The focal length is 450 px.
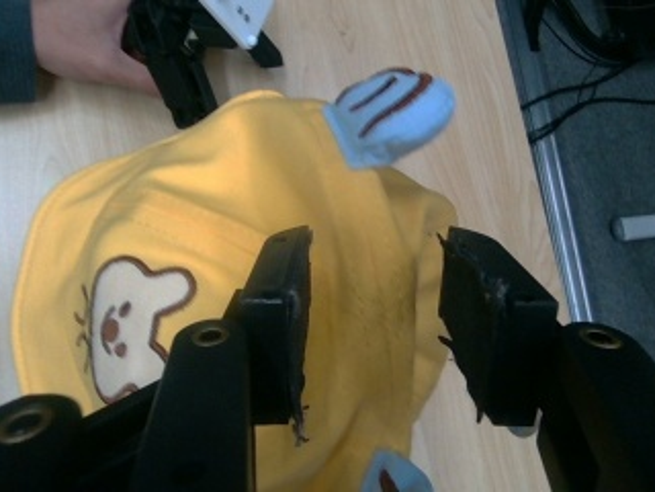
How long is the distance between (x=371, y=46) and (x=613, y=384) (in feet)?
1.50

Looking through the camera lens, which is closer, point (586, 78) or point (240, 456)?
point (240, 456)

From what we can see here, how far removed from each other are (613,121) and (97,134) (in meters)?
1.54

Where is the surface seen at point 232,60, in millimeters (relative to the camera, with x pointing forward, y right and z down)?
(410, -88, -171)

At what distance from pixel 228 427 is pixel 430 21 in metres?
0.52

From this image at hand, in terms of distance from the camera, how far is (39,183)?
1.134 feet

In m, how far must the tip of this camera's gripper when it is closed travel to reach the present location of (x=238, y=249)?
0.03

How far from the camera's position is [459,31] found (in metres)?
0.49

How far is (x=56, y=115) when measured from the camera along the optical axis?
356mm

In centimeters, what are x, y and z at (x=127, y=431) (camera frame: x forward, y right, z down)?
(6.4, -2.8, 2.6)

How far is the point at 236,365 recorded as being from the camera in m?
0.06

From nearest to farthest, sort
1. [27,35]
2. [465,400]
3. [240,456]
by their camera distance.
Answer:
1. [240,456]
2. [27,35]
3. [465,400]

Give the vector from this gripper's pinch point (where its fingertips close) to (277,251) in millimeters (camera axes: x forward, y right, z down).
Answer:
(-23, -20, -5)

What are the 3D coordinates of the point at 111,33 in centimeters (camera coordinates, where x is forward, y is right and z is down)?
(32.7, -15.9, -15.6)

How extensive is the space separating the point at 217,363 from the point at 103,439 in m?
0.02

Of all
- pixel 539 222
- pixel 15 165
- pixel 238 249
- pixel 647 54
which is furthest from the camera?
pixel 647 54

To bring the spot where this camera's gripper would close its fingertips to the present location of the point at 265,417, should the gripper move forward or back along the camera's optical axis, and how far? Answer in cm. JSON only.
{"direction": "back", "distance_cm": 3.5}

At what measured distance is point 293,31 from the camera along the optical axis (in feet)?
1.43

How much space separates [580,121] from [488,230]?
1.14m

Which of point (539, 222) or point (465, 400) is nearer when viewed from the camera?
point (465, 400)

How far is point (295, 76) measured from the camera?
0.43 meters

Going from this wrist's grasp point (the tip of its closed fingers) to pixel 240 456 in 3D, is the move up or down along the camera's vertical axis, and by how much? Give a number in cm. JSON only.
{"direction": "down", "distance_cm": 1.6}

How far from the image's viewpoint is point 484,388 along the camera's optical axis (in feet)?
0.26

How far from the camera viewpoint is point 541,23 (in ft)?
4.45

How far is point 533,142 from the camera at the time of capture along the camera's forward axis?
1289 mm

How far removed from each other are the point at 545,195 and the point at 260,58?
1.11 meters
